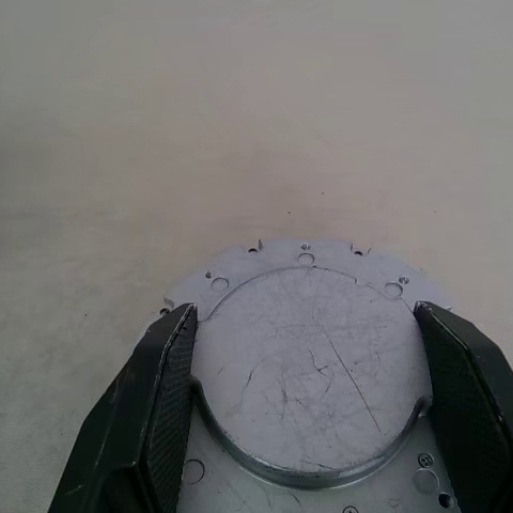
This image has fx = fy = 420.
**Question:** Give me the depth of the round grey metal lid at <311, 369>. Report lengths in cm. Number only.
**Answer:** 9.2

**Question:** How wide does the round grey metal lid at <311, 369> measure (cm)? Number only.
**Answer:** 5.3

